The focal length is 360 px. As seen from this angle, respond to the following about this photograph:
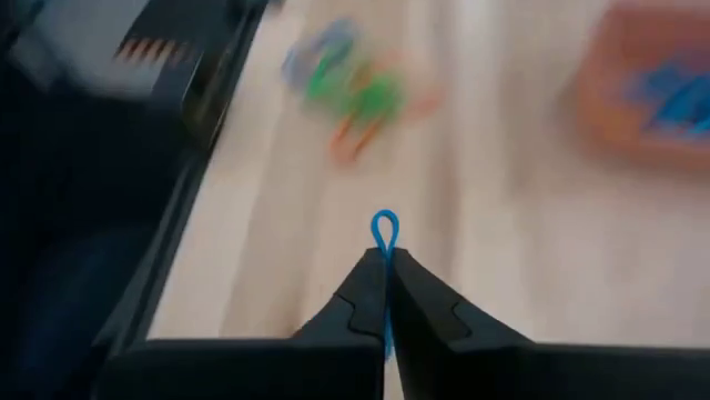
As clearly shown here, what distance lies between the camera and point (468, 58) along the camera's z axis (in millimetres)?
309

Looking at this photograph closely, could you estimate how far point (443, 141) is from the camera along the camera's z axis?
0.271 meters

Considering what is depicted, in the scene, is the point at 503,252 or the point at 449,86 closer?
the point at 503,252

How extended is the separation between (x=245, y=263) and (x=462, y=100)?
8.10 inches

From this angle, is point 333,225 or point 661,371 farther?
point 333,225

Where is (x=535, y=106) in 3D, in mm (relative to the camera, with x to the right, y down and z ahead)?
(141, -76, 282)

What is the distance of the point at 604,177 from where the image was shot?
0.251 m

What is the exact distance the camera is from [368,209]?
24.8 centimetres

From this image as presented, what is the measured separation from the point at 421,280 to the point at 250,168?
0.700 ft

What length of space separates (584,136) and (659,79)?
3.20 inches

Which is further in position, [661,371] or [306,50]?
[306,50]

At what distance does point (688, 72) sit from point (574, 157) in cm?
10.5

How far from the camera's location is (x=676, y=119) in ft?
0.784

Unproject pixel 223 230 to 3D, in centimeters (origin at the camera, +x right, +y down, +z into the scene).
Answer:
(-9.1, 1.9, 24.6)

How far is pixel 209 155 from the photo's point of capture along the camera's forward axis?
27.6 cm

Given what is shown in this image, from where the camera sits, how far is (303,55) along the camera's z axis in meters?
0.320

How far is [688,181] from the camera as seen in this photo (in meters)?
0.246

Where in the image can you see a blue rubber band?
(384, 236)
